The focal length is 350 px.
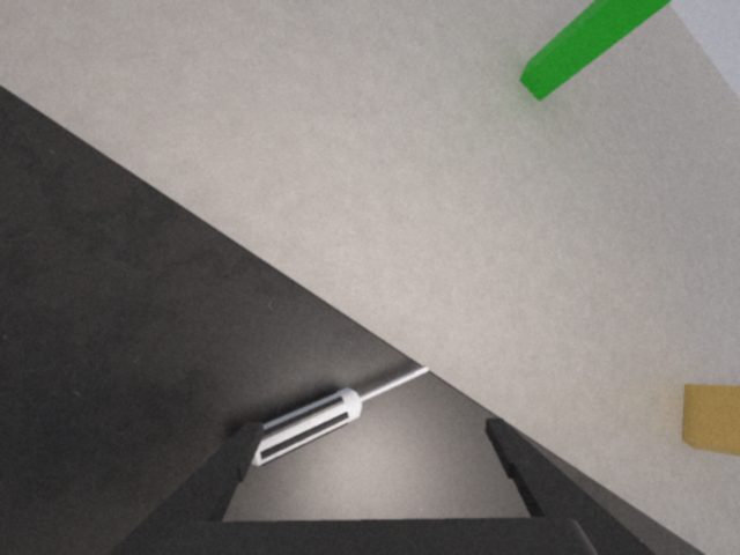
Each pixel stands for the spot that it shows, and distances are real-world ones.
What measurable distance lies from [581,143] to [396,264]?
4.633ft

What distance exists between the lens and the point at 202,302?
179mm

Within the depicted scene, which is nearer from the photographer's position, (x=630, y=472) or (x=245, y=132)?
(x=245, y=132)

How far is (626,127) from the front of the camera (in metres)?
2.112

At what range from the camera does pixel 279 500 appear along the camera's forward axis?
174mm

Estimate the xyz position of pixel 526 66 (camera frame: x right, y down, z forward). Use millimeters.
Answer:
(783, -1055, 1727)

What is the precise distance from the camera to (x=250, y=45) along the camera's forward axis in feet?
3.512

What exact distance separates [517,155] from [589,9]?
0.644 metres

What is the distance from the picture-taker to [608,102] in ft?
6.839

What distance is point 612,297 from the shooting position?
5.376 feet

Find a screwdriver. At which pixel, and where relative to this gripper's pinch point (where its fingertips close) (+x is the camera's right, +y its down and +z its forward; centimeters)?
(317, 419), offset (-2.9, 0.6, 2.3)

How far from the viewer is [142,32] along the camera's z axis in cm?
93.2

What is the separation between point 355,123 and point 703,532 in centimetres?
230.2

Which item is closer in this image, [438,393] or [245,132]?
[438,393]

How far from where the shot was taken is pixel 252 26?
109.0cm

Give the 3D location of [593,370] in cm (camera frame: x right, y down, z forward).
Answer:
(94.4, 39.3, 145.7)

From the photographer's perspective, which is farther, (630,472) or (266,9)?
(630,472)

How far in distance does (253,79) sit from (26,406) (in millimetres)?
1140
